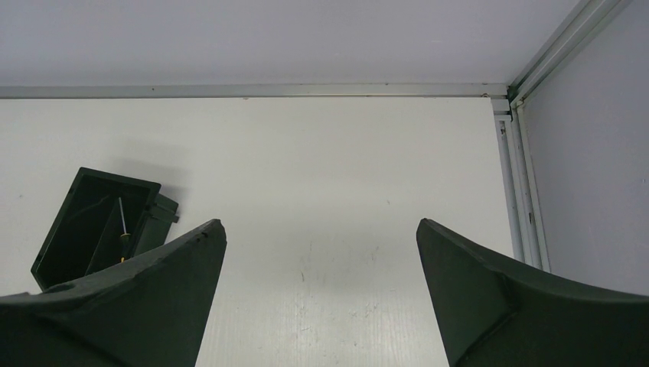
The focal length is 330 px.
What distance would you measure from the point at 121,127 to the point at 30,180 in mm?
163

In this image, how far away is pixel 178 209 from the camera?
49.7 cm

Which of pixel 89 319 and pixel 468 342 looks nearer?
pixel 89 319

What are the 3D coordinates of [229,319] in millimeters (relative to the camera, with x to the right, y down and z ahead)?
(-130, 180, 445)

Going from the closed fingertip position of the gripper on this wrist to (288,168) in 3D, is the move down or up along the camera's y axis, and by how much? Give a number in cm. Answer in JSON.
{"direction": "up", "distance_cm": 4.5}

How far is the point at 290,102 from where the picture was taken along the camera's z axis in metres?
0.55

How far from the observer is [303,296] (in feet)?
1.47

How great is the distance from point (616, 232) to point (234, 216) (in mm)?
482

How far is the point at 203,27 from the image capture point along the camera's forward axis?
44.5 cm

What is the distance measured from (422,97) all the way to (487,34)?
127 mm

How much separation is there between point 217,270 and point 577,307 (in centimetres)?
12.1

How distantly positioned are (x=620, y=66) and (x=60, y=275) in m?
0.73

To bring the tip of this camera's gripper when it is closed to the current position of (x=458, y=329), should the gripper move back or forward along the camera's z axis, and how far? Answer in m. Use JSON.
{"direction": "back", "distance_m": 0.043}

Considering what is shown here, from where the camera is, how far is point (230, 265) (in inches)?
18.39

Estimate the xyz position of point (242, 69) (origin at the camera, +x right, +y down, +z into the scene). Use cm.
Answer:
(-13.3, -18.7, 52.9)

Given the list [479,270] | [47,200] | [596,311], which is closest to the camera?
[596,311]

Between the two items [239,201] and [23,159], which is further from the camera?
[23,159]

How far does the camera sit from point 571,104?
44.6cm

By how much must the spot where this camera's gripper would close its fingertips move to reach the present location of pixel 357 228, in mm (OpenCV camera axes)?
(47, 43, 325)

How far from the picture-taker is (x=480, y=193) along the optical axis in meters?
0.48

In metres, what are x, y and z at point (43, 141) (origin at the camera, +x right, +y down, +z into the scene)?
(-0.474, -0.077, 0.550)

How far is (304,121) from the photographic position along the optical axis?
53.3 cm

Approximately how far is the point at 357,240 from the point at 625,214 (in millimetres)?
309

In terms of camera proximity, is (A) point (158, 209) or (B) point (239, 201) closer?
(A) point (158, 209)

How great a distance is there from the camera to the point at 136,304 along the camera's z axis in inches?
3.05

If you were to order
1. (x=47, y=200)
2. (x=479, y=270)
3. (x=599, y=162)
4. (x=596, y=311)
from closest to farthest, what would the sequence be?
(x=596, y=311)
(x=479, y=270)
(x=599, y=162)
(x=47, y=200)

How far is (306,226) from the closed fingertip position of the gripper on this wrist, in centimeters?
33.3
